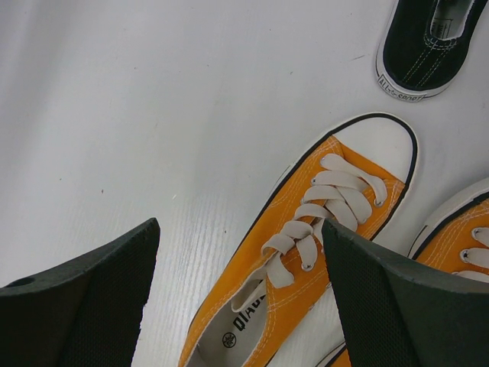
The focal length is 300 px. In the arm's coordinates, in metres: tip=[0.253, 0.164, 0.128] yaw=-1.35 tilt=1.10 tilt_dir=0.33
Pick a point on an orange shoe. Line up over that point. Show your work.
Orange shoe: pixel (352, 179)
Spot straight below the gripper: (261, 234)
Error right in the image ≈ 0.065 m
Error up in the image ≈ 0.036 m
Image right, in the arm's axes = (cos(yaw), sin(yaw)) = (cos(-1.35), sin(-1.35)) = (0.219, -0.976)
Image up, in the arm's axes = (-sin(yaw), cos(yaw)) = (0.976, 0.219)
Move = error right × image right + error up × image up = 0.065 × (0.219, -0.976) + 0.036 × (0.976, 0.219) = (0.049, -0.056) m
Target = tip + move = (0.253, 0.164) + (0.049, -0.056) = (0.302, 0.108) m
Distance to move = √(0.049² + (-0.056)²) = 0.074 m
Already lined up (within 0.02 m)? 0.074 ≥ 0.02, so no
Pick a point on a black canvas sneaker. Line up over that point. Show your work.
Black canvas sneaker: pixel (423, 49)
Spot straight below the gripper: (261, 234)
Error right in the image ≈ 0.116 m
Error up in the image ≈ 0.118 m
Image right, in the arm's axes = (cos(yaw), sin(yaw)) = (cos(-1.35), sin(-1.35)) = (0.219, -0.976)
Image up, in the arm's axes = (-sin(yaw), cos(yaw)) = (0.976, 0.219)
Move = error right × image right + error up × image up = 0.116 × (0.219, -0.976) + 0.118 × (0.976, 0.219) = (0.141, -0.087) m
Target = tip + move = (0.253, 0.164) + (0.141, -0.087) = (0.394, 0.077) m
Distance to move = √(0.141² + (-0.087)²) = 0.166 m
Already lined up (within 0.02 m)? 0.166 ≥ 0.02, so no
